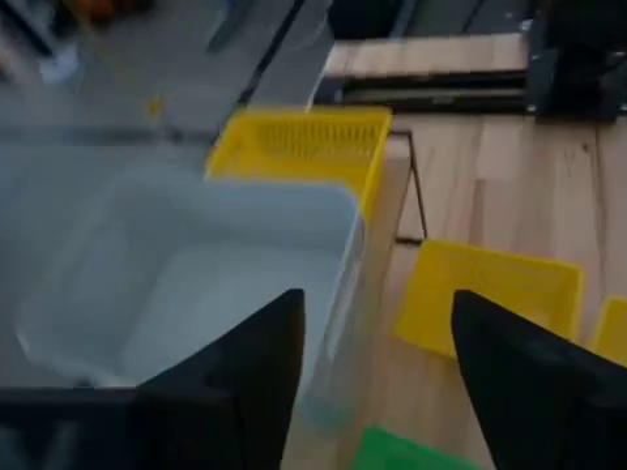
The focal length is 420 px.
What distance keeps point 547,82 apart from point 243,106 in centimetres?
204.5

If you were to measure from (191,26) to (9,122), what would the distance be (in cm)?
139.6

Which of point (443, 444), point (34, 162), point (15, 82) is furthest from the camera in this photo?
point (15, 82)

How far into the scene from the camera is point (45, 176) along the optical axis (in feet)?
8.314

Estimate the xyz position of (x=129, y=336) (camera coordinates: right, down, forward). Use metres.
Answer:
(-0.142, 0.079, 0.339)

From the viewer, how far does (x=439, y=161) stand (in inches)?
22.21

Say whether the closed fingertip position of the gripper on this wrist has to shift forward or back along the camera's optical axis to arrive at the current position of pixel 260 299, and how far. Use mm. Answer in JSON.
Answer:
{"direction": "forward", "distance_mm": 204}

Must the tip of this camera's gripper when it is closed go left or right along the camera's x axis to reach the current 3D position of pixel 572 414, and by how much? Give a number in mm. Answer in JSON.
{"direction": "right", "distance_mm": 19}

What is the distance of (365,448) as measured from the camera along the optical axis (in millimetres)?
353

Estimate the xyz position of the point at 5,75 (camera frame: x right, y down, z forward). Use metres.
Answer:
(-2.290, -1.196, 3.343)

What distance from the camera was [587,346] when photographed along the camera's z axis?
0.380 meters

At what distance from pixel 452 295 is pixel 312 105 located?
1.313 feet

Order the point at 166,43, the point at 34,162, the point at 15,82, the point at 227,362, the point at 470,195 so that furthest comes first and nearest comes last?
the point at 15,82 > the point at 166,43 > the point at 34,162 > the point at 470,195 > the point at 227,362

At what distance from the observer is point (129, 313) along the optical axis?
0.338m

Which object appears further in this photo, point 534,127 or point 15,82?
point 15,82

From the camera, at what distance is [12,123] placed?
3.018 m

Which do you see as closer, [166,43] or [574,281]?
[574,281]

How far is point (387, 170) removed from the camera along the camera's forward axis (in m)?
0.379

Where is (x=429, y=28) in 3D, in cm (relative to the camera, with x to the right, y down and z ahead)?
(61.0, -108.9, 218.2)

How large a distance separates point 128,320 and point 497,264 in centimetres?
34.0

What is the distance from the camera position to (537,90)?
537mm

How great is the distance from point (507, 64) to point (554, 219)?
285 millimetres

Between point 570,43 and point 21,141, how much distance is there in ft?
10.566

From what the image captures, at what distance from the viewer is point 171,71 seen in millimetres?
2799

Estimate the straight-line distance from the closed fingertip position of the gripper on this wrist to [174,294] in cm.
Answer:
26.7

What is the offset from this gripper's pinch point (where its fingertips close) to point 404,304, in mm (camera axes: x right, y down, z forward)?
(69, 47, 293)

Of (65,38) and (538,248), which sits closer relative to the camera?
(538,248)
